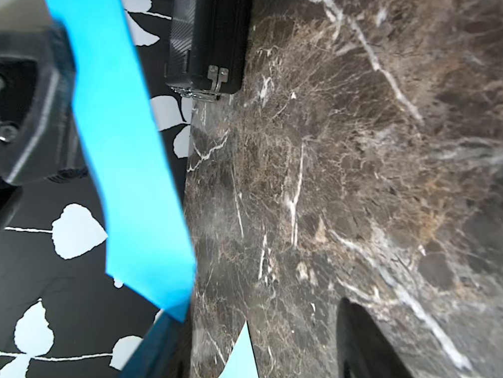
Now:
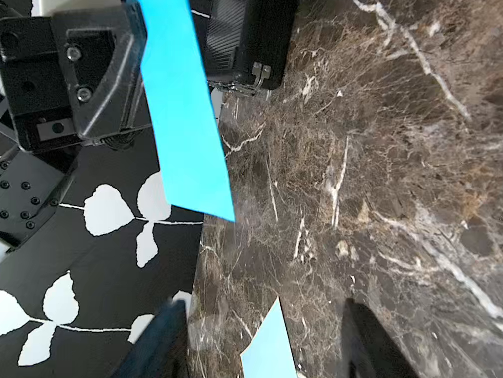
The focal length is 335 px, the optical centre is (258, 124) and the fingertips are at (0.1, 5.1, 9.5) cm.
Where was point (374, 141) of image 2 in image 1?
[328, 149]
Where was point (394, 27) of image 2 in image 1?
[341, 18]
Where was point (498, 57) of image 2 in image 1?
[449, 46]
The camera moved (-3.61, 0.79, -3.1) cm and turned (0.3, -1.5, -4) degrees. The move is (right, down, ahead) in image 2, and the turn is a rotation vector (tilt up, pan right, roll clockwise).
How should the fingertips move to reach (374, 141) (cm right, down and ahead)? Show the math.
Same point in image 1: (328, 149)
Lens distortion: small
Corrected for the turn = (328, 149) rotated by (-0.3, 1.5, 4) degrees = (335, 156)
Shift in x = 335 − 374 = -39 px
Pixels from centre = 335 − 258 = 77 px
Depth = (focal length × move right − pixels from centre × move ahead) ÷ shift = (335 × (-3.61) − 77 × (-3.1)) ÷ (-39) = (-1209.35 − (-238.7)) ÷ (-39) = -970.65 ÷ (-39) = 24.9 cm
Right of the camera = (x − centre x) × depth ÷ focal length = (374 − 258) × 24.9 ÷ 335 = 8.6 cm
Down from the camera = (y − centre y) × depth ÷ focal length = (141 − 124) × 24.9 ÷ 335 = 1.3 cm
Offset = (right, down, depth) − fingertips = (8.6, 1.3, 24.9) − (0.1, 5.1, 9.5) = (8.5, -3.8, 15.4) cm
Between the fingers? no
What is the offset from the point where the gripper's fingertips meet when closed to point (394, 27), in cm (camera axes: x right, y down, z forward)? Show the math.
Same point in image 1: (341, 18)
Lens distortion: small
Corrected for the turn = (341, 18) rotated by (-0.3, 1.5, 4) degrees = (357, 26)
Shift in x = 357 − 394 = -37 px
Pixels from centre = 357 − 258 = 99 px
Depth = (focal length × move right − pixels from centre × move ahead) ÷ shift = (335 × (-3.61) − 99 × (-3.1)) ÷ (-37) = (-1209.35 − (-306.9)) ÷ (-37) = -902.45 ÷ (-37) = 24.4 cm
Right of the camera ≈ 9.9 cm
Down from the camera ≈ -6.6 cm
Offset = (right, down, depth) − fingertips = (9.9, -6.6, 24.4) − (0.1, 5.1, 9.5) = (9.8, -11.7, 14.9) cm
Between the fingers? no
